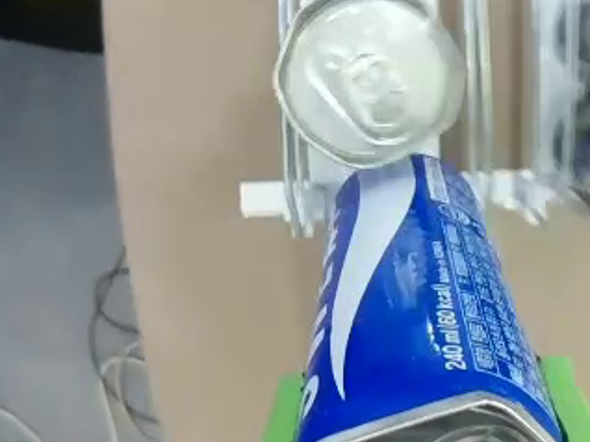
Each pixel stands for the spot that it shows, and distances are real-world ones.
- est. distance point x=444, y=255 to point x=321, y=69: 66 millimetres
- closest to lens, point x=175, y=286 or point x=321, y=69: point x=321, y=69
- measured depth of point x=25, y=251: 1350 millimetres
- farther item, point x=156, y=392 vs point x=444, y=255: point x=156, y=392
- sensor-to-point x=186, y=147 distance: 342 millimetres
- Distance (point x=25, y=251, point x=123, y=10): 1148 millimetres
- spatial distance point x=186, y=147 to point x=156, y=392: 148 millimetres
